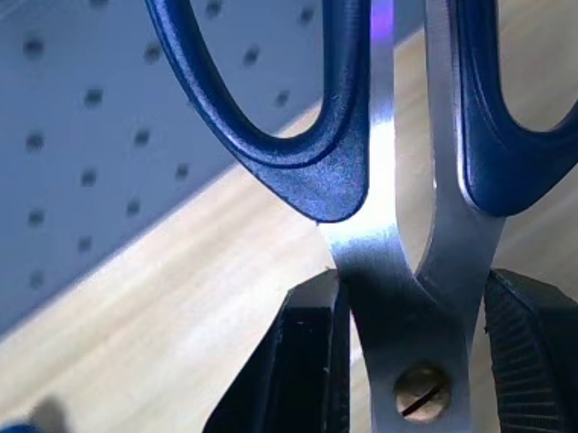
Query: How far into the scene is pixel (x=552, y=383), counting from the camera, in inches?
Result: 2.5 in
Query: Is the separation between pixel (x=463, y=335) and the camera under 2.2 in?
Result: no
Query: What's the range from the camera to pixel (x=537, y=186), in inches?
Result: 3.2 in
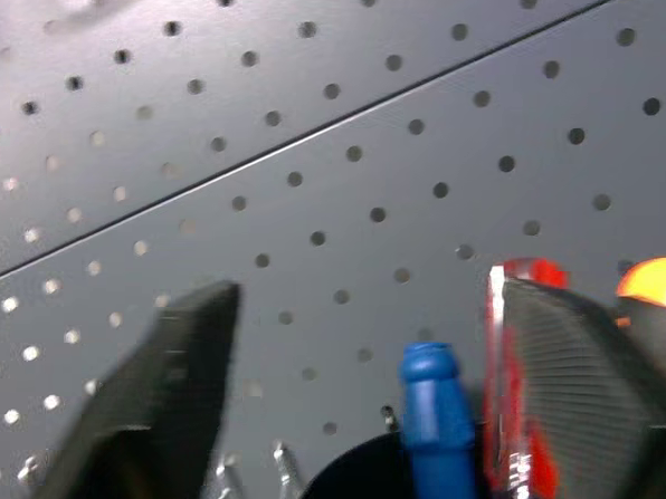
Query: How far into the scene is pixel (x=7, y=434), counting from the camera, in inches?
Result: 9.2 in
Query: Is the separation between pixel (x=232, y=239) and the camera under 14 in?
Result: yes
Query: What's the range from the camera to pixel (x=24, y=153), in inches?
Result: 8.8 in
